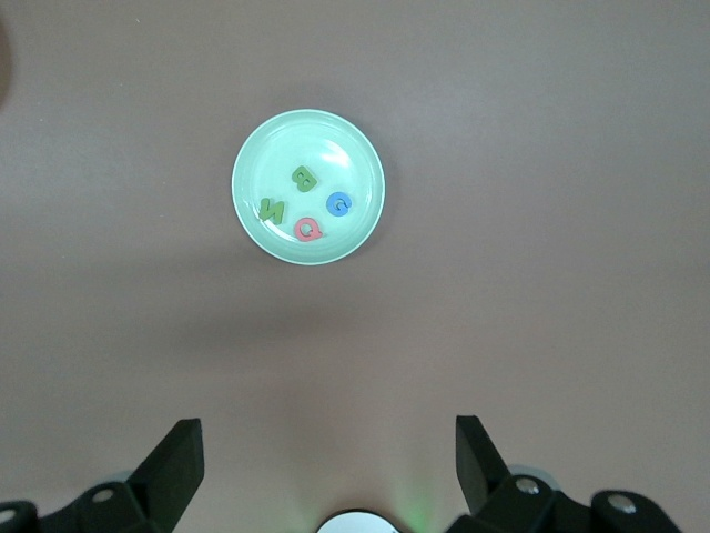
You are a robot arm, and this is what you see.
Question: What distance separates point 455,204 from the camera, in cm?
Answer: Approx. 58 centimeters.

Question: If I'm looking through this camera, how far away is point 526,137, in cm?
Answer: Approx. 56 centimeters.

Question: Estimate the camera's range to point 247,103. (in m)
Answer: Approx. 0.55 meters.

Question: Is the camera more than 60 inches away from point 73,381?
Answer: No.

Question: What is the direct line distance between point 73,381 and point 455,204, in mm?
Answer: Approx. 620 millimeters.

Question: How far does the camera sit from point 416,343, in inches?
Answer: Approx. 24 inches.

